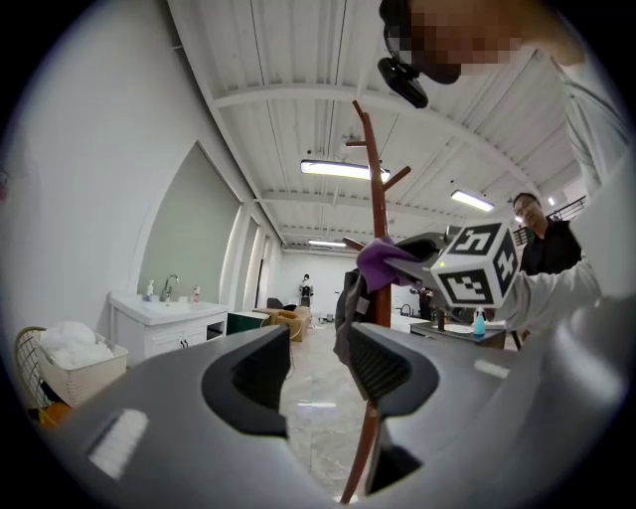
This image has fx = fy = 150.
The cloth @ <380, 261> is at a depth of 27.2 centimeters.
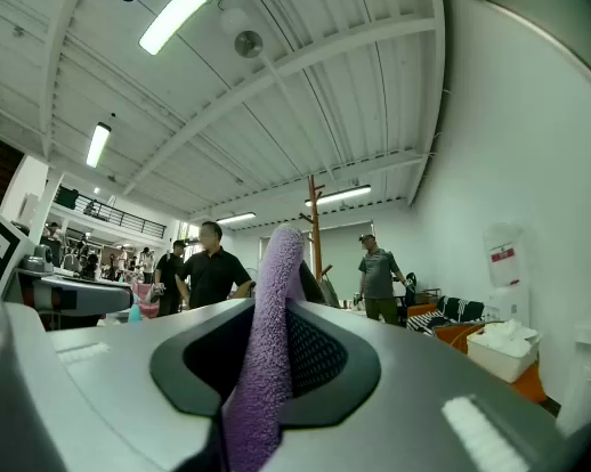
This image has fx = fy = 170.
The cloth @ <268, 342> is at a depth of 8.4 centimeters.
